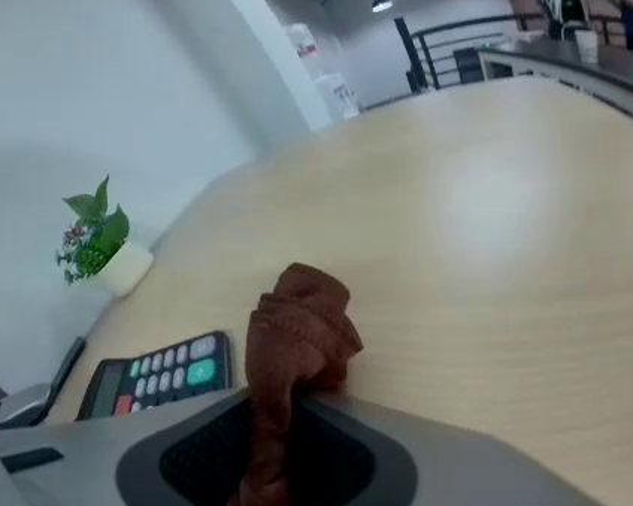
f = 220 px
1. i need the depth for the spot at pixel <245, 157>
~101 cm.
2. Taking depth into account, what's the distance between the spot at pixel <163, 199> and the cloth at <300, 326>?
~72 cm.
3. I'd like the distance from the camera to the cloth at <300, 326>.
~9 cm.
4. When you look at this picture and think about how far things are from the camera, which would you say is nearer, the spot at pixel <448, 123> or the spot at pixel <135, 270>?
The spot at pixel <448, 123>.
